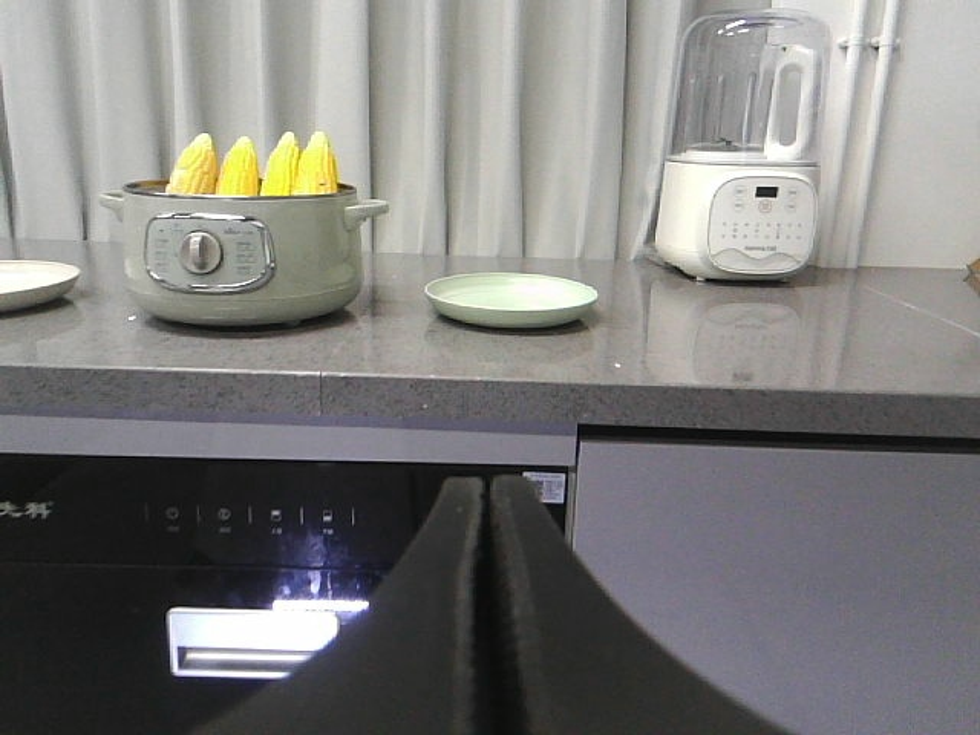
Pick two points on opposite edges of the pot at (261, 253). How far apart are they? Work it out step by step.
Actual size ≈ 23.5 cm
Edge pixels: (125, 251), (361, 255)
Size in the image = √((361 - 125)² + (255 - 251)²) = 236 px
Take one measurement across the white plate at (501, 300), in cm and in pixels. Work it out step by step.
Actual size ≈ 18.1 cm
Edge pixels: (431, 300), (594, 300)
Size in the image = 594 - 431 = 163 px
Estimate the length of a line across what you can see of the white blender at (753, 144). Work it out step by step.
Actual size ≈ 22.9 cm
Edge pixels: (669, 139), (818, 149)
Size in the image = √((818 - 669)² + (149 - 139)²) = 149 px
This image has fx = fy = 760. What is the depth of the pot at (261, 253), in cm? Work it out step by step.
Depth = focal length · actual size / size in the image = 760 · 23.5 / 236 = 75.7 cm
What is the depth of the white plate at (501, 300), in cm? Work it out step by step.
Depth = focal length · actual size / size in the image = 760 · 18.1 / 163 = 84.4 cm
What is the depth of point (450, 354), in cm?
73.4
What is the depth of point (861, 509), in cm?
69.7
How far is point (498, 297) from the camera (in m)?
0.938
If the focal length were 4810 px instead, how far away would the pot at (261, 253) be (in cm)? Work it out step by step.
Depth = focal length · actual size / size in the image = 4810 · 23.5 / 236 = 479.0 cm
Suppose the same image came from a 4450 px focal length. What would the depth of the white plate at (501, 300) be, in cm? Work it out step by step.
Depth = focal length · actual size / size in the image = 4450 · 18.1 / 163 = 494.1 cm
